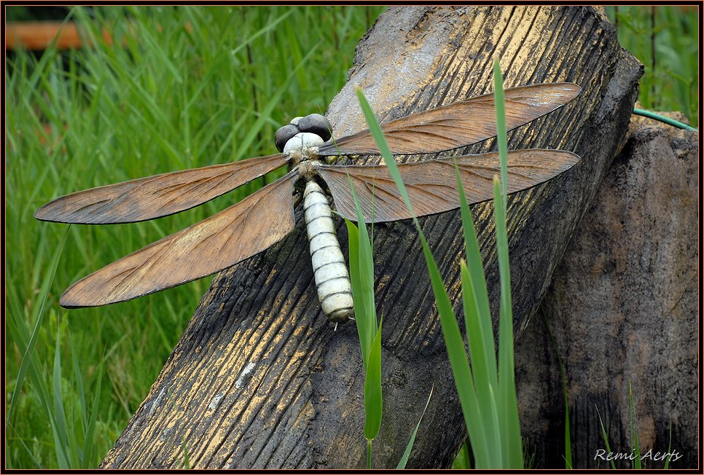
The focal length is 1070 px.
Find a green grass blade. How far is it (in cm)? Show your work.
Location: (441, 304)
Endpoints: (359, 91), (490, 464)
Apparent size = sqrt((490 - 359)^2 + (464 - 91)^2) = 395 px
True size ≈ 29.9 cm
Distance from the camera = focal length * true size / apparent size = 1070 * 29.9 / 395 = 81.0 cm
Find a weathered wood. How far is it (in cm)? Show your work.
Location: (270, 298)
Endpoints: (212, 465), (598, 14)
Apparent size = sqrt((598 - 212)^2 + (465 - 14)^2) = 594 px
True size ≈ 57.8 cm
Distance from the camera = focal length * true size / apparent size = 1070 * 57.8 / 594 = 104.1 cm
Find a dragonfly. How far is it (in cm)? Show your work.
Location: (314, 191)
Endpoints: (60, 296), (576, 91)
Apparent size = sqrt((576 - 60)^2 + (296 - 91)^2) = 555 px
True size ≈ 55.1 cm
Distance from the camera = focal length * true size / apparent size = 1070 * 55.1 / 555 = 106.2 cm
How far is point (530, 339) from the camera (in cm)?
127.3
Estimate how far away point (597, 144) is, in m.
1.16
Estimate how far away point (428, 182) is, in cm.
104.4
